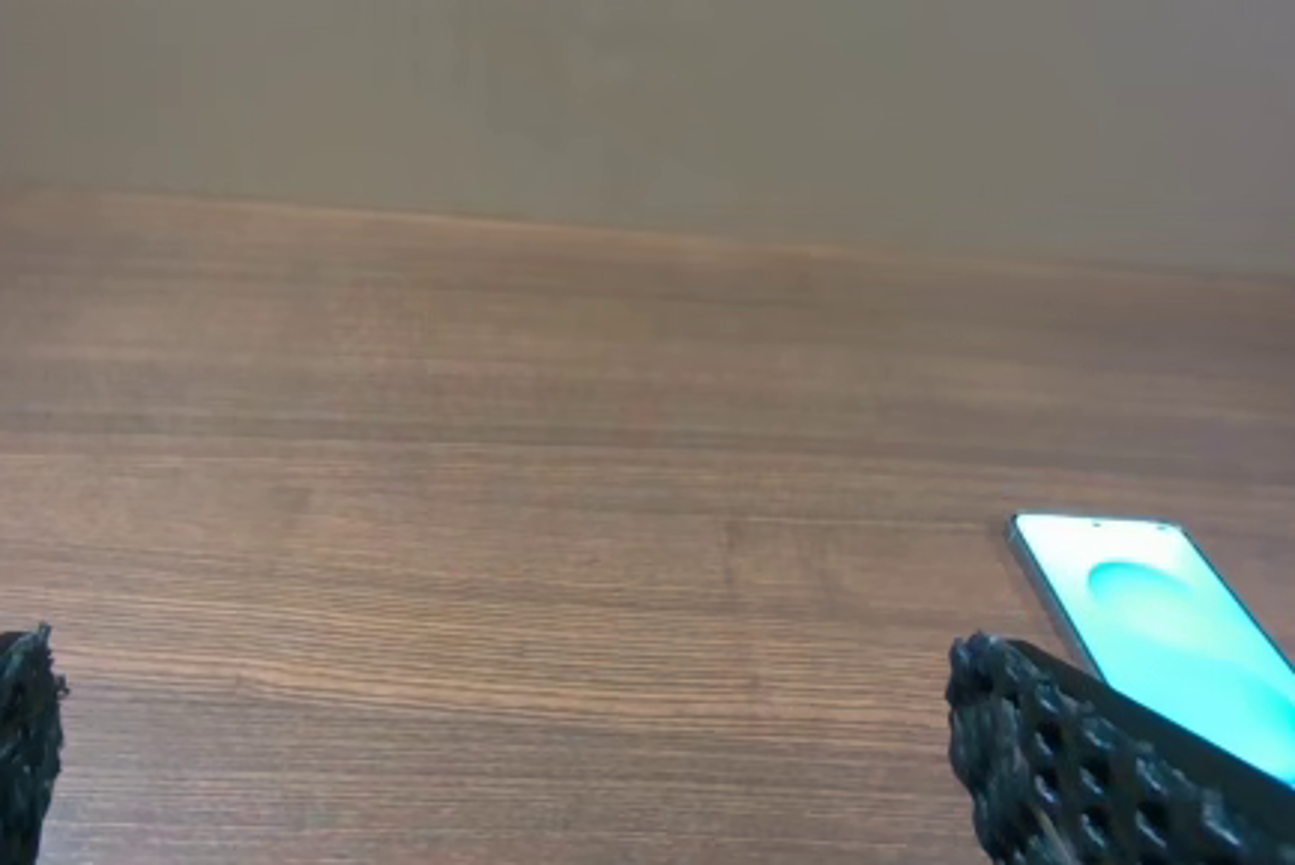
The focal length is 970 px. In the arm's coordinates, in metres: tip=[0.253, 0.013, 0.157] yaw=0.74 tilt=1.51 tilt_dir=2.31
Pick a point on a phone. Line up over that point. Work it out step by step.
Phone: at (1197, 665)
Going straight down, the gripper lands: below the image
Gap right in the image ≈ 0.238 m
Gap up in the image ≈ 0.162 m
Image right, in the arm's axes = (cos(yaw), sin(yaw)) = (cos(0.74), sin(0.74)) = (0.738, 0.674)
Image up, in the arm's axes = (-sin(yaw), cos(yaw)) = (-0.674, 0.738)
Move = gap right × image right + gap up × image up = 0.238 × (0.738, 0.674) + 0.162 × (-0.674, 0.738) = (0.066, 0.280) m
Goal = tip + move = (0.253, 0.013) + (0.066, 0.280) = (0.319, 0.293) m
Length of the move = √(0.066² + 0.280²) = 0.288 m
Lined up already (within 0.02 m)? 0.288 ≥ 0.02, so no
